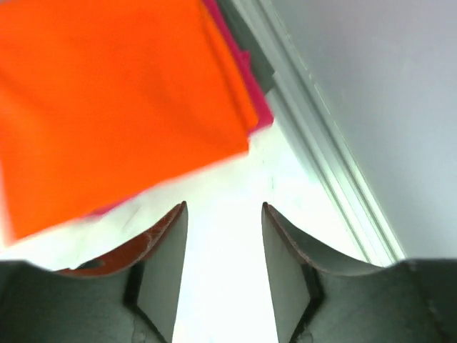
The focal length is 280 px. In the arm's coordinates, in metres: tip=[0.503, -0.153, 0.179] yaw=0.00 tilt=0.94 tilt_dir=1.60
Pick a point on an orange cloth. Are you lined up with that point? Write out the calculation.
Orange cloth: at (124, 96)
Where the gripper would land if lowered vertically: (231, 202)
Error right in the image: about -0.093 m
Error up in the image: about 0.096 m
Image right, in the arm's axes = (cos(yaw), sin(yaw)) = (cos(0.00), sin(0.00)) = (1.000, 0.000)
Image up, in the arm's axes = (-sin(yaw), cos(yaw)) = (0.000, 1.000)
Move = error right * image right + error up * image up = -0.093 * (1.000, 0.000) + 0.096 * (0.000, 1.000) = (-0.093, 0.096) m
Goal = tip + move = (0.503, -0.153) + (-0.093, 0.096) = (0.410, -0.057) m
Distance to move = sqrt((-0.093)^2 + 0.096^2) = 0.134 m
Lined up (within 0.02 m)? 0.134 >= 0.02, so no
